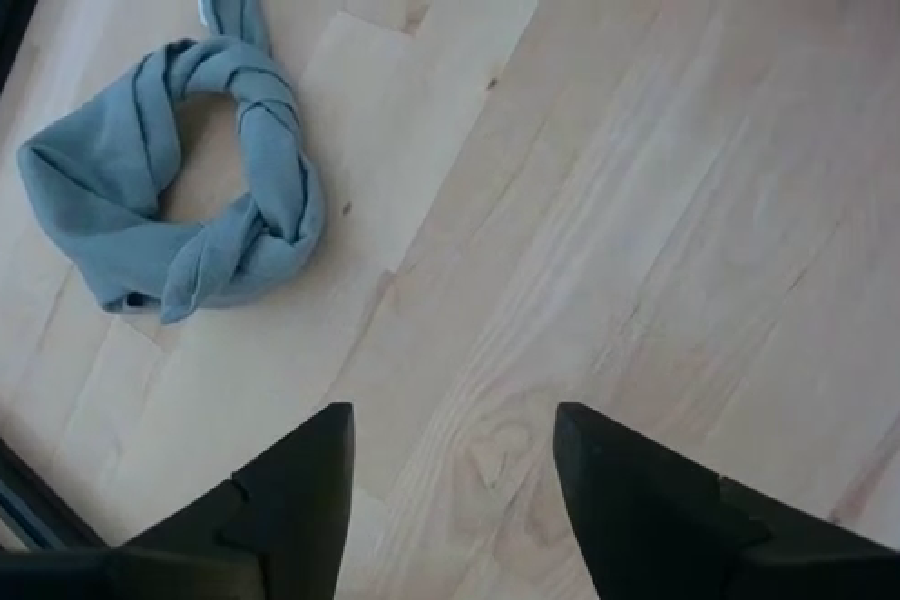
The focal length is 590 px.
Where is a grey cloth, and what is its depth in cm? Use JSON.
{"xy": [100, 162], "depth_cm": 29.8}
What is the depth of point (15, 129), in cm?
36.4
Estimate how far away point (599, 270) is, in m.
0.232
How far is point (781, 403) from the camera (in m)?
0.208
